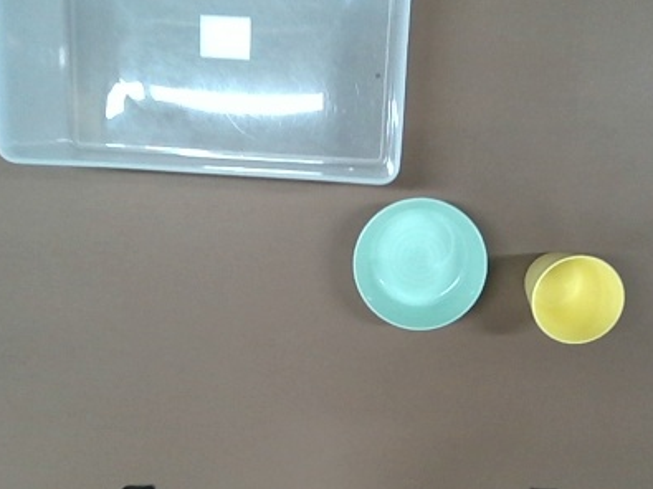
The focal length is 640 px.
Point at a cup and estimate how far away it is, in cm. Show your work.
Pixel: (572, 291)
Edges: (574, 255), (574, 344)
Size in the image = 344 - 255 = 89 px
Real size ~ 7.8 cm
Depth = focal length * real size / size in the image = 640 * 7.8 / 89 = 56.1 cm
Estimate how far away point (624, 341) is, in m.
0.626
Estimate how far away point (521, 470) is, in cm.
65.5
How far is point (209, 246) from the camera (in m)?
0.613
